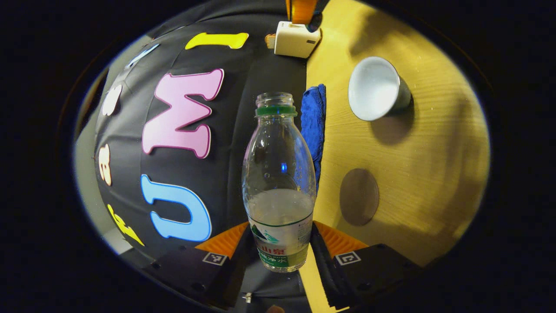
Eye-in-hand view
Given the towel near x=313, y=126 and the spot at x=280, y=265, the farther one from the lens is the towel near x=313, y=126.
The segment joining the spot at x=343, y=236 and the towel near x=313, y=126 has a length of 313 millimeters.
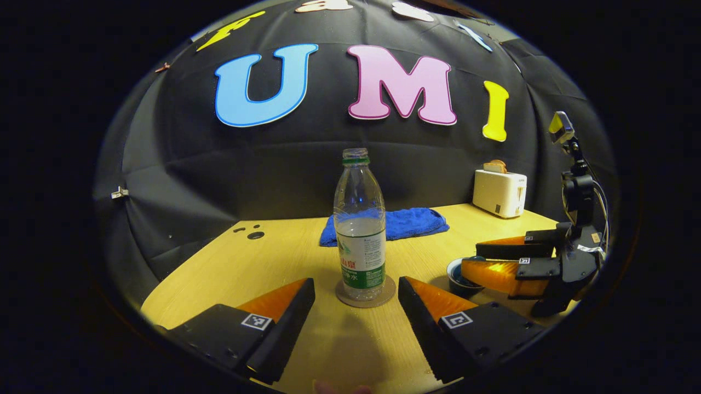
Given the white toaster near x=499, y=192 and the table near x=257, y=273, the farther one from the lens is the white toaster.
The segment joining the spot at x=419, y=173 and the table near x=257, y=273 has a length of 518 millimeters.
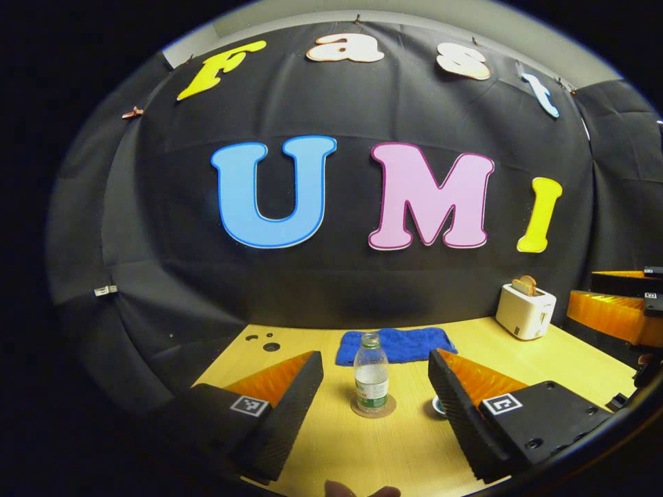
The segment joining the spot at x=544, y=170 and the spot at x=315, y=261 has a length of 805 millimeters.
